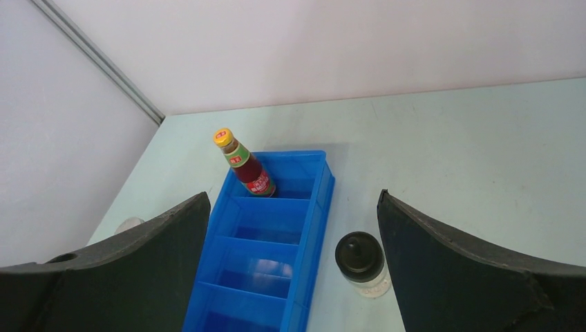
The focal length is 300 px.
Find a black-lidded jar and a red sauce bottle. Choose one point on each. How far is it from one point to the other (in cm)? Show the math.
Black-lidded jar: pixel (361, 261), depth ≈ 37.8 cm
Red sauce bottle: pixel (251, 173), depth ≈ 54.2 cm
Difference across the image ≈ 19.6 cm
Depth difference = 54.2 - 37.8 = 16.4 cm
Straight-line distance = √(difference across the image² + depth difference²) = √(19.6² + 16.4²) = 25.6 cm
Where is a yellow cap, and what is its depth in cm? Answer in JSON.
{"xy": [222, 136], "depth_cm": 48.8}
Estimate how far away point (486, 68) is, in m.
0.575
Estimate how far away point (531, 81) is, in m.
0.571
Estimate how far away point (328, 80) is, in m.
0.697
